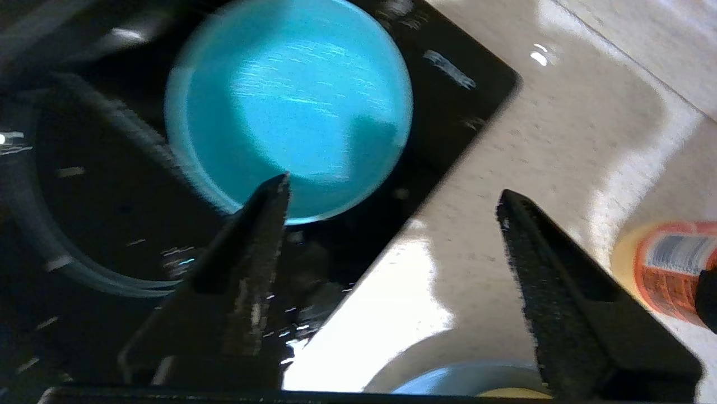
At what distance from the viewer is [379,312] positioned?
0.23 metres

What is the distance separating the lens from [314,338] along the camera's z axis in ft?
0.74

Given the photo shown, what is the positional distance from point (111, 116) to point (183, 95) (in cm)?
6.6

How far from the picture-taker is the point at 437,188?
228mm

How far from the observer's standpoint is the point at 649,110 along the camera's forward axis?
8.97 inches

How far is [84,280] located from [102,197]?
5.2cm

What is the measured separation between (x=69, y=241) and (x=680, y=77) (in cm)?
39.0

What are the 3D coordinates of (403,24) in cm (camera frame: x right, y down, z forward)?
(2.8, -11.5, 23.1)

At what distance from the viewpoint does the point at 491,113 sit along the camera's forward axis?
22.9 centimetres

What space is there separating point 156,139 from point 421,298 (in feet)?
0.63

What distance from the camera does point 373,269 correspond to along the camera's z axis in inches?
8.90

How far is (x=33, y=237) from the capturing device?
22.4 cm

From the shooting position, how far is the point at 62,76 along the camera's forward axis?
22.7 centimetres

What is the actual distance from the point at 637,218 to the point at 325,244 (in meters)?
0.20

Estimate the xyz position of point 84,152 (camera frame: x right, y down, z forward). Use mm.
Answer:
(-172, -35, 229)

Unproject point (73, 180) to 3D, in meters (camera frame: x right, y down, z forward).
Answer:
(-0.179, -0.017, 0.228)

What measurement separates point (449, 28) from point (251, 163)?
0.15m

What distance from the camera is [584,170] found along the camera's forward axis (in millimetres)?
228
